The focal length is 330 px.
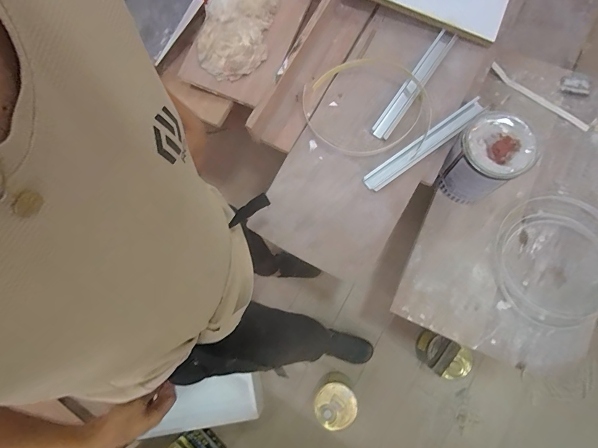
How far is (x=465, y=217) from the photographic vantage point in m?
0.923

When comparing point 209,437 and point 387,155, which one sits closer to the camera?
point 387,155

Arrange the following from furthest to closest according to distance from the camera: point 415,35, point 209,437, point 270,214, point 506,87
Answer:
point 209,437
point 506,87
point 415,35
point 270,214

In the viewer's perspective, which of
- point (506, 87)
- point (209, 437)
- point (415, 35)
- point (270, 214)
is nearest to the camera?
point (270, 214)

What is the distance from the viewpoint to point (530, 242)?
890 millimetres

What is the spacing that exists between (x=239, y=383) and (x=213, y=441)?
0.303m

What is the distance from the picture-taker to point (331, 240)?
79.0 centimetres

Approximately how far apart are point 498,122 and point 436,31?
1.032 feet

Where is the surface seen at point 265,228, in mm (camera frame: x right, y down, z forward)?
(-81, 12, 810)

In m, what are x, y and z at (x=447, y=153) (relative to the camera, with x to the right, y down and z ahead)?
(0.368, -0.175, 0.818)

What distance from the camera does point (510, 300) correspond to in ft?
2.790

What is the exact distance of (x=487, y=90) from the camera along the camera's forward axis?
958mm

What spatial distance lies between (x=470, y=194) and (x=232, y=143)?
1211mm

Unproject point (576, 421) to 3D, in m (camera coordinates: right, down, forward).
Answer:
(1.136, 0.808, 1.344)

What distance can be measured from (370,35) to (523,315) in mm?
849

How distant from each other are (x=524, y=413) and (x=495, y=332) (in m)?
0.847

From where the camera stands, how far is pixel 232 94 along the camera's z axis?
34.12 inches

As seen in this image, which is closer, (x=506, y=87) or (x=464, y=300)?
(x=464, y=300)

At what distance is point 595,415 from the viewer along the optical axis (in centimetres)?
133.6

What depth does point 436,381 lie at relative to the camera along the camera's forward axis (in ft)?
4.593

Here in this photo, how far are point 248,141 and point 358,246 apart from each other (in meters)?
1.114

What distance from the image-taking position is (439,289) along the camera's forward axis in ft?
2.912

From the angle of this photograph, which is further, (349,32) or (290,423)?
(290,423)
